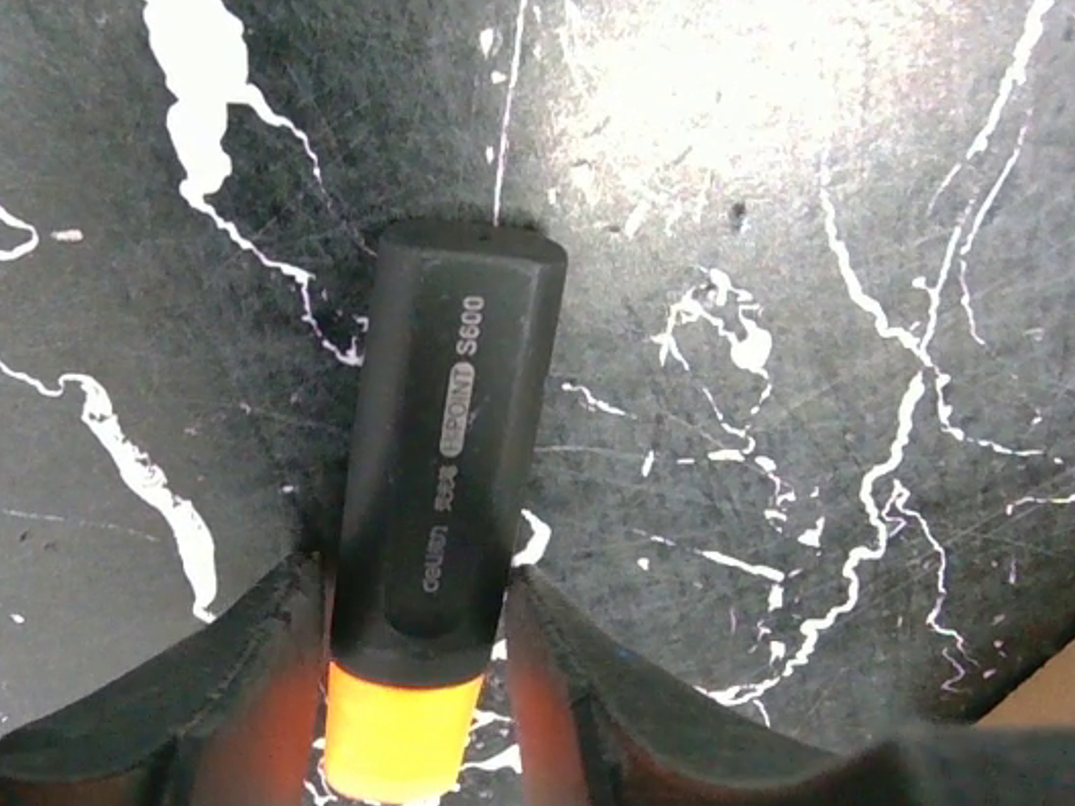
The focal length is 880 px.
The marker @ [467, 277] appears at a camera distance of 0.11 m.
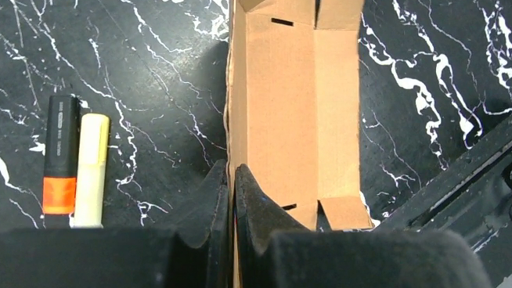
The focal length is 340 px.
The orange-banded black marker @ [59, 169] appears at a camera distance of 0.30 m.
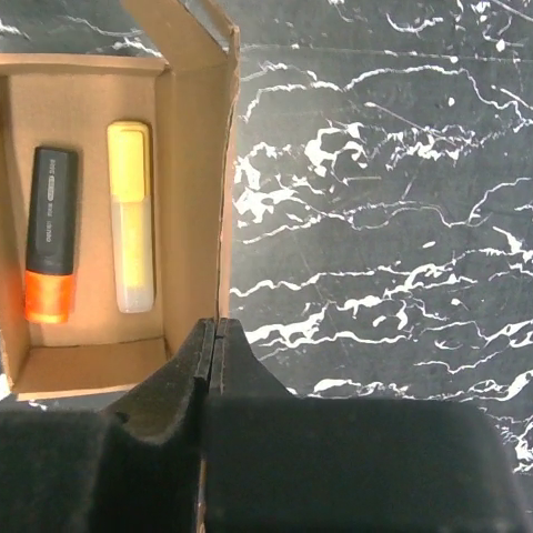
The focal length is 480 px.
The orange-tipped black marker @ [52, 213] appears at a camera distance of 0.28 m.
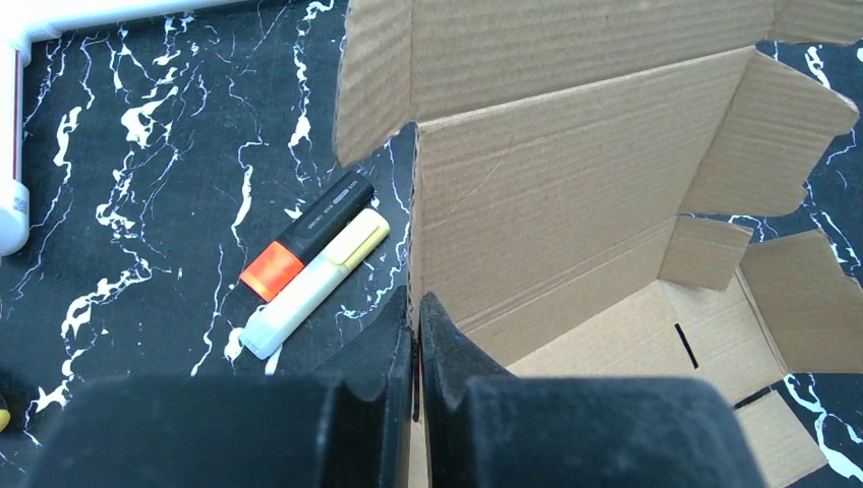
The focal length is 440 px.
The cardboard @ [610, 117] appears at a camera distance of 0.17 m.
